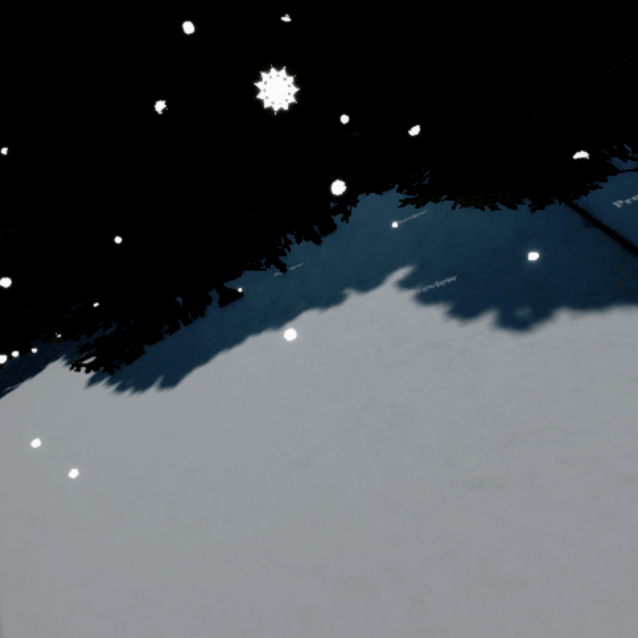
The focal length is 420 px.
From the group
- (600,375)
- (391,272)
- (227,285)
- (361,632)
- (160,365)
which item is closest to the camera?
(361,632)

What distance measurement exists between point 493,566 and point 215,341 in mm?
5453

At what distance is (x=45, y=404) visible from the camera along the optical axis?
342 inches

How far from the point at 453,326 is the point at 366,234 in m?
3.74

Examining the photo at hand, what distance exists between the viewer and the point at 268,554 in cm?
355

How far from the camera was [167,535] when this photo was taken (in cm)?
425

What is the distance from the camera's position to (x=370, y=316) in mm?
5551

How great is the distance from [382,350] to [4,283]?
478 centimetres

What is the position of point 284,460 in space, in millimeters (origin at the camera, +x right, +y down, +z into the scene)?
(-323, 1357, 4263)

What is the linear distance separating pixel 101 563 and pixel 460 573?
11.5 feet

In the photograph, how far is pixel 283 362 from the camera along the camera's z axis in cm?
568

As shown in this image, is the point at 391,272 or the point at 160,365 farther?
the point at 160,365

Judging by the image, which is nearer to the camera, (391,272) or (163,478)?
(163,478)

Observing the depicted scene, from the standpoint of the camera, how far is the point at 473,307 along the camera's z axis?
4.71 meters

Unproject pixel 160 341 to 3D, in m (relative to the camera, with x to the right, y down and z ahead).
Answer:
(-3.10, 0.41, 8.49)

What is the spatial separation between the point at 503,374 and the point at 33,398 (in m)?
9.54

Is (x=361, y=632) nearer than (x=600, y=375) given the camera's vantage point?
Yes

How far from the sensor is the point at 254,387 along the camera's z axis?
5540 mm

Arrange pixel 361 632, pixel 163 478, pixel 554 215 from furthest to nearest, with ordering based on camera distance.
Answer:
1. pixel 554 215
2. pixel 163 478
3. pixel 361 632

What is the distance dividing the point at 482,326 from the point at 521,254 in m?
1.33

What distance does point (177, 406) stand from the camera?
6.12 meters

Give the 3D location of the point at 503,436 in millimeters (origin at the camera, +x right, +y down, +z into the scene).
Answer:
(1436, 898, 3318)

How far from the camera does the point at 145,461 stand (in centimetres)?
540
